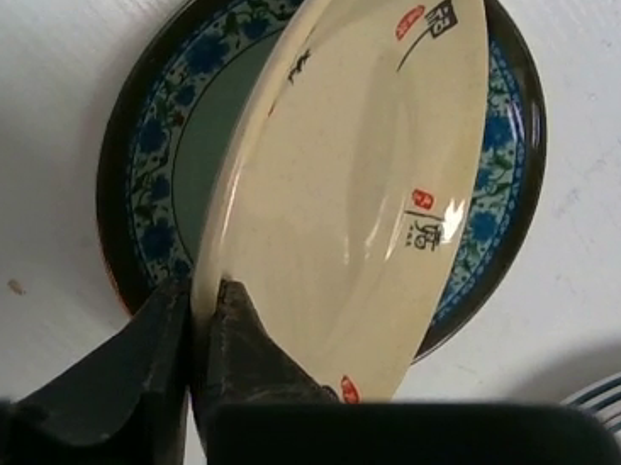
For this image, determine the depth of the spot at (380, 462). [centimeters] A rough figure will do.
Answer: 3 cm
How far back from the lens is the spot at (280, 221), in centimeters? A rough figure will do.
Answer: 18 cm
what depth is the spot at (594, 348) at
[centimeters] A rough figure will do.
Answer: 30 cm
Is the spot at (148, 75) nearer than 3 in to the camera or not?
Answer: no
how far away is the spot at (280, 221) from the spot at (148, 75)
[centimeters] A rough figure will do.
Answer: 6 cm
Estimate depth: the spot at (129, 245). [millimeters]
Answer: 207 mm
